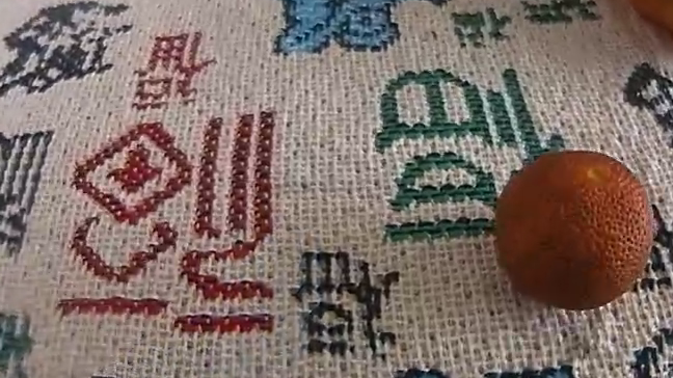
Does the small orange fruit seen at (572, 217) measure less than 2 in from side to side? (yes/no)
yes

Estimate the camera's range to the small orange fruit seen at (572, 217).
4.4 in

